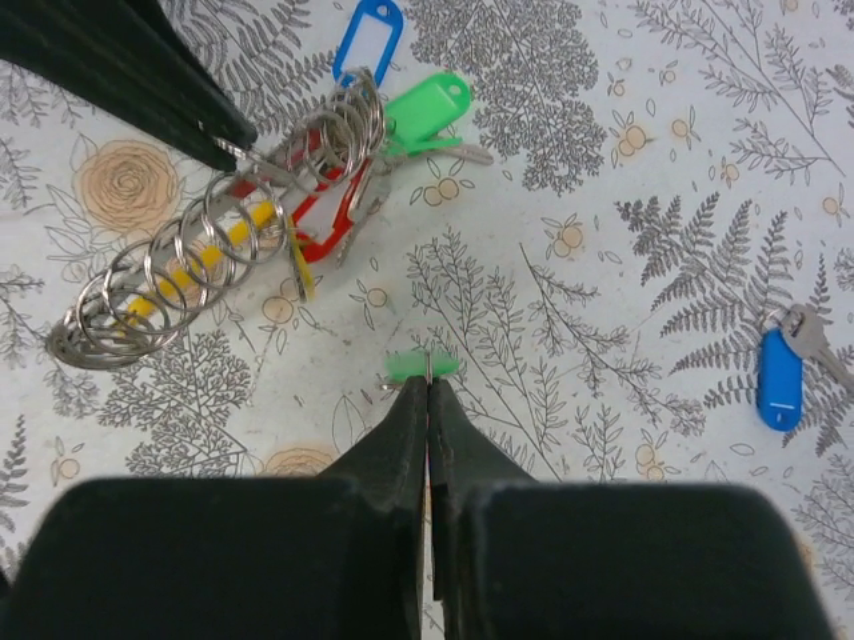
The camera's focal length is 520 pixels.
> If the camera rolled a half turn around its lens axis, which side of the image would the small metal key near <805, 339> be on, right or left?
left
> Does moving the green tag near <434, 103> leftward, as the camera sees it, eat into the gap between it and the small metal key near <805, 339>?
no
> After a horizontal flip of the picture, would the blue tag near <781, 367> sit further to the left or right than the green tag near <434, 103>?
left
